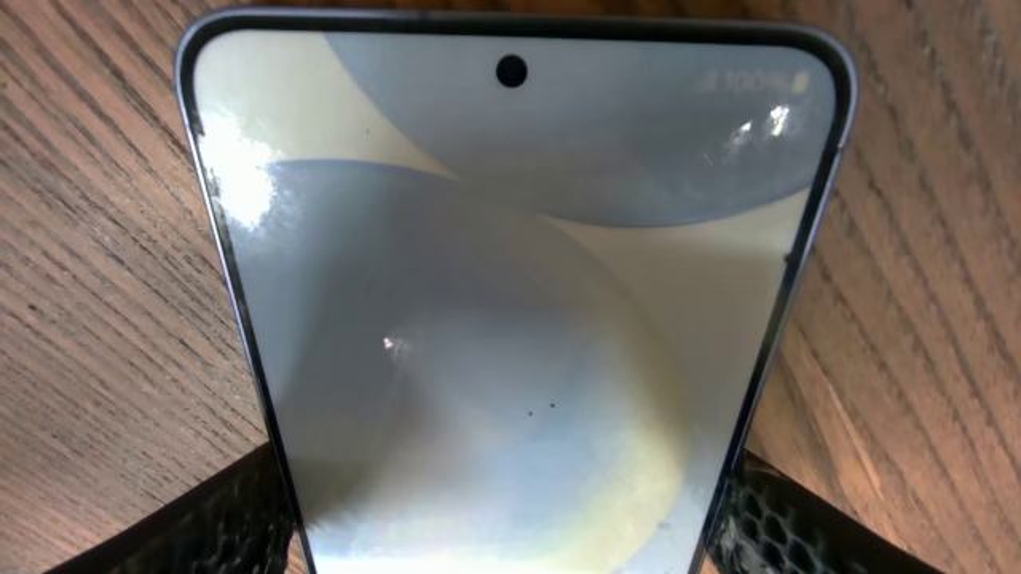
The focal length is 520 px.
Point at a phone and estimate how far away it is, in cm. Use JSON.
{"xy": [516, 192], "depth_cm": 6.4}
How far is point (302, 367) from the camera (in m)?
0.077
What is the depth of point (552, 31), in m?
0.055
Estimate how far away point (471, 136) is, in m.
0.061
